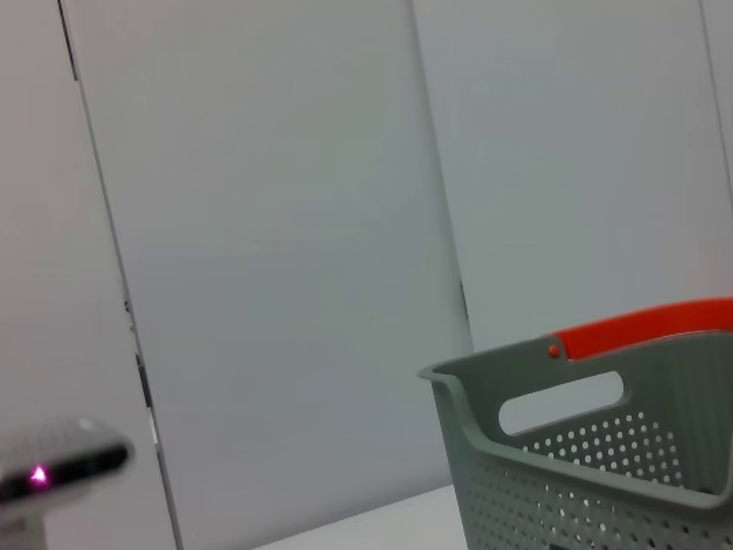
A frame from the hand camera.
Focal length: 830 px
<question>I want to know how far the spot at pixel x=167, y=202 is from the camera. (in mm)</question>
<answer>877</answer>
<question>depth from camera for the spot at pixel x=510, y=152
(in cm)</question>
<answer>87.5</answer>
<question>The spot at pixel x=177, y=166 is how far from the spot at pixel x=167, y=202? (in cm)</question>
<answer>3.9</answer>
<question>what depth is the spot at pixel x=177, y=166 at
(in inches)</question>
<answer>34.7</answer>
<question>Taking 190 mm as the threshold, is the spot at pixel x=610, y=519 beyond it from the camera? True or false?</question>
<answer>True</answer>
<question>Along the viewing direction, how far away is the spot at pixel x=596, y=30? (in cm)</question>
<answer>75.4</answer>
